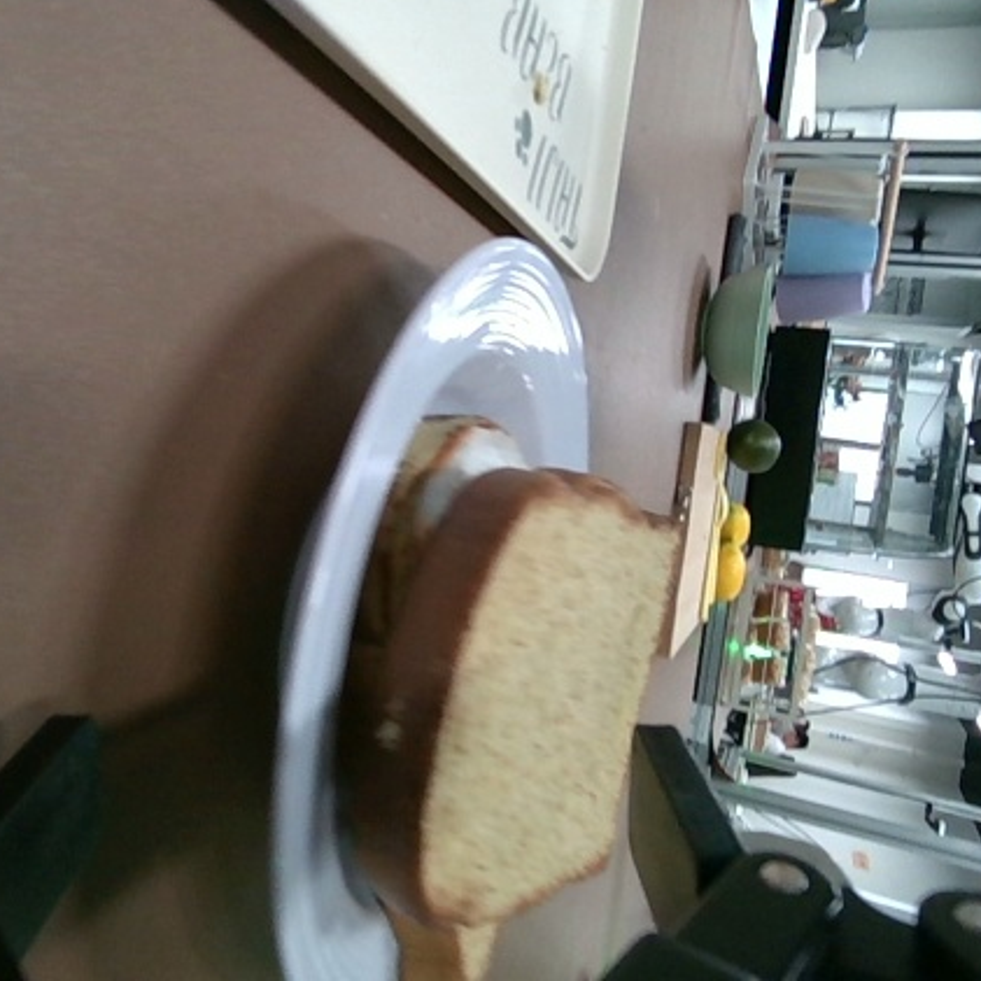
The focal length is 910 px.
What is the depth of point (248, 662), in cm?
20.7
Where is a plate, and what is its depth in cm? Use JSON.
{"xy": [490, 346], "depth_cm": 25.3}
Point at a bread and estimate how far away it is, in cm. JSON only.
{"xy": [499, 683], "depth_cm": 20.1}
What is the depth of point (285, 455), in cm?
21.1
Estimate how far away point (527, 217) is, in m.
0.333
